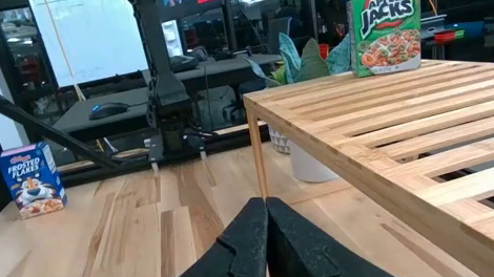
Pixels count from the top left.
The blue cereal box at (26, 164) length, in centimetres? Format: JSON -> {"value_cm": 12.6}
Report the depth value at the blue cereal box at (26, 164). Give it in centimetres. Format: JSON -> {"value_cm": 58.4}
